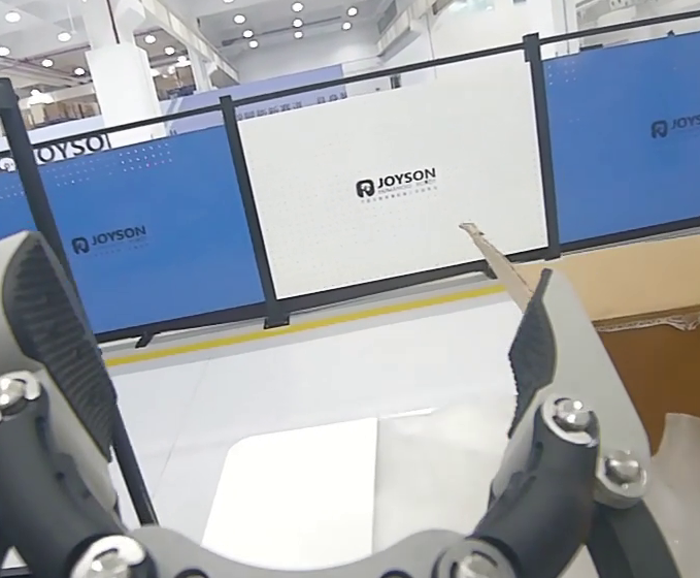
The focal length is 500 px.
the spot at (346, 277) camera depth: 2.59 metres
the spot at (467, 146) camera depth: 2.43 metres
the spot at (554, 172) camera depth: 2.53 metres
